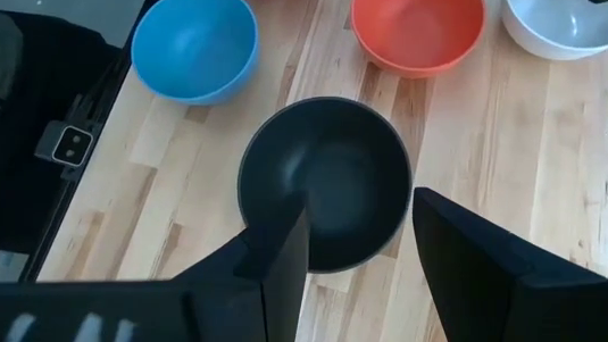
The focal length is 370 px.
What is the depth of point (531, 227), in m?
0.412
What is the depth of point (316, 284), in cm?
41.3
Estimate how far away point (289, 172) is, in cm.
38.8
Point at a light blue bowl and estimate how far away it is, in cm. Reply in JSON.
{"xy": [196, 33], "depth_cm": 48.6}
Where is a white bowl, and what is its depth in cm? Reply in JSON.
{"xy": [565, 27], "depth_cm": 47.2}
